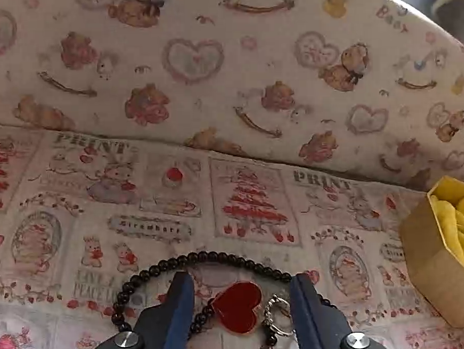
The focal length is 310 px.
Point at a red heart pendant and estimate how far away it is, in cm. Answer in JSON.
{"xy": [234, 307], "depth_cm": 13.7}
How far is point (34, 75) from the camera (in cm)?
15.5
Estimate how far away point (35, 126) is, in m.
0.18
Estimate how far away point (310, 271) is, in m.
0.17
